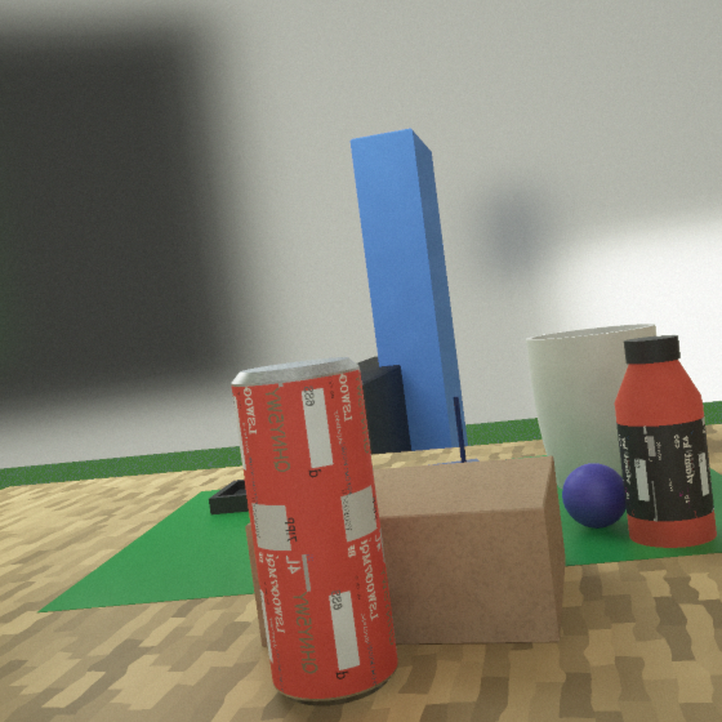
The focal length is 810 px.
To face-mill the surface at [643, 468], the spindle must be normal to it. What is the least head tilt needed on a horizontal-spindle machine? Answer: Roughly 0 deg
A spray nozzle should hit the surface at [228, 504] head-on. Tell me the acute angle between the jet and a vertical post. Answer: Roughly 89 deg
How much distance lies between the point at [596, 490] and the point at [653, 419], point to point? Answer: Roughly 6 cm
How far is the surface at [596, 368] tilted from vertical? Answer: Roughly 1 deg
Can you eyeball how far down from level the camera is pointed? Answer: Roughly 3 deg
